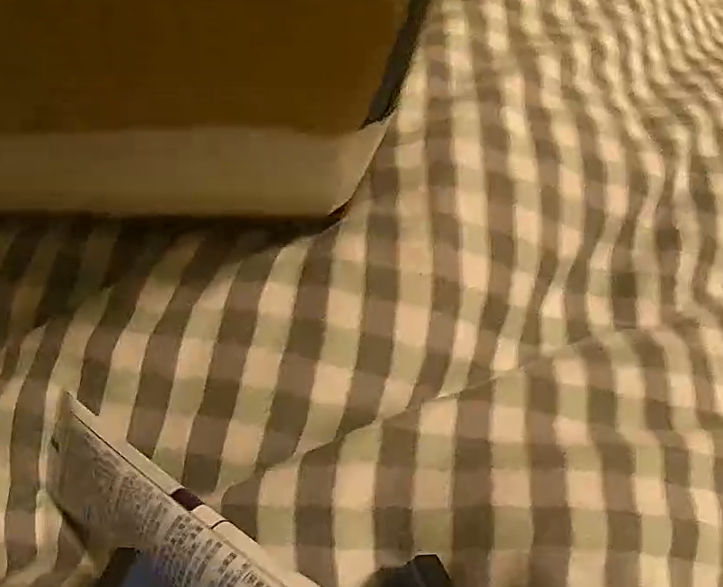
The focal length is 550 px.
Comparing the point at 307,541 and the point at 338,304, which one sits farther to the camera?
the point at 338,304

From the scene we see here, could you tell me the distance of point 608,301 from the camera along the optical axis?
17.6 cm

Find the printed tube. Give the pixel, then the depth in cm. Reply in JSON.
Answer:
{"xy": [225, 570], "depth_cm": 9.5}

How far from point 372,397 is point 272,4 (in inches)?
3.72

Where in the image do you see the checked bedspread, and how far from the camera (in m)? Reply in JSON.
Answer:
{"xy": [594, 320], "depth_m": 0.171}

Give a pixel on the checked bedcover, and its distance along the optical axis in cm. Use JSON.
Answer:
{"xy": [638, 354], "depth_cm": 15.5}

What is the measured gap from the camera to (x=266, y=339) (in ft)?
0.471

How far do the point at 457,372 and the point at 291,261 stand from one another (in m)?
0.056

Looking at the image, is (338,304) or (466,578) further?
(338,304)

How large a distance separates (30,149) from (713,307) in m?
0.214

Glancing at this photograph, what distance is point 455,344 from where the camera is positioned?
15.1 centimetres

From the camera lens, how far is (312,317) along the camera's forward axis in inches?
5.76

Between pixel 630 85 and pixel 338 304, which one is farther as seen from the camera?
pixel 630 85

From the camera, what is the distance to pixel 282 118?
0.116 meters

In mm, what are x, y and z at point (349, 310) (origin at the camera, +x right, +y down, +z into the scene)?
(-3, 4, 148)

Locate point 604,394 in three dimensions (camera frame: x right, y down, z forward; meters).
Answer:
(0.069, 0.025, 0.144)

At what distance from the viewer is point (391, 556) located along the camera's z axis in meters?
0.111

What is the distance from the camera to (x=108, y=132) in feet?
0.375

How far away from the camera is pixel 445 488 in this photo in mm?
121

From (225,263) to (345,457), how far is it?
68 millimetres
